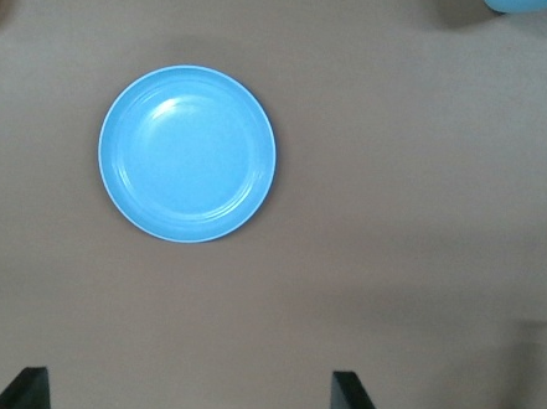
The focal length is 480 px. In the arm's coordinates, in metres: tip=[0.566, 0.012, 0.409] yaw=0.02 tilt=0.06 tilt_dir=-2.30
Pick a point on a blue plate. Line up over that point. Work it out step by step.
Blue plate: pixel (186, 138)
Going straight down, the gripper lands at: (228, 203)
Error right in the image ~ -0.046 m
Error up in the image ~ 0.076 m
Image right, in the arm's axes = (cos(yaw), sin(yaw)) = (cos(0.02), sin(0.02)) = (1.000, 0.020)
Image up, in the arm's axes = (-sin(yaw), cos(yaw)) = (-0.020, 1.000)
Move = error right * image right + error up * image up = -0.046 * (1.000, 0.020) + 0.076 * (-0.020, 1.000) = (-0.048, 0.075) m
New position = tip + move = (0.566, 0.012) + (-0.048, 0.075) = (0.518, 0.087) m
Length of the move = sqrt((-0.048)**2 + 0.075**2) = 0.089 m
Already lined up (within 0.02 m)? 0.089 >= 0.02, so no
